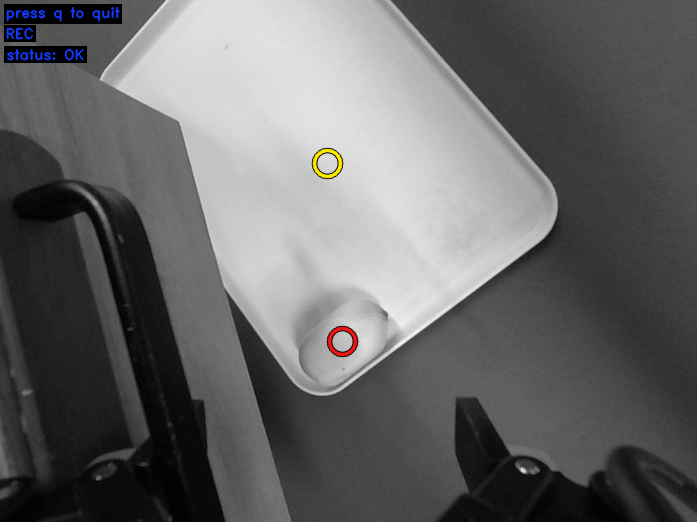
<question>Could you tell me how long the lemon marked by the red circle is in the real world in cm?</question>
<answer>7.9</answer>
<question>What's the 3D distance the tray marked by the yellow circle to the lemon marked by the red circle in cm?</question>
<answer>15.3</answer>
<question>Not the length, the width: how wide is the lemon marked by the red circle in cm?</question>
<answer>4.8</answer>
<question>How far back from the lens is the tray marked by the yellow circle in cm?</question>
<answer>36.3</answer>
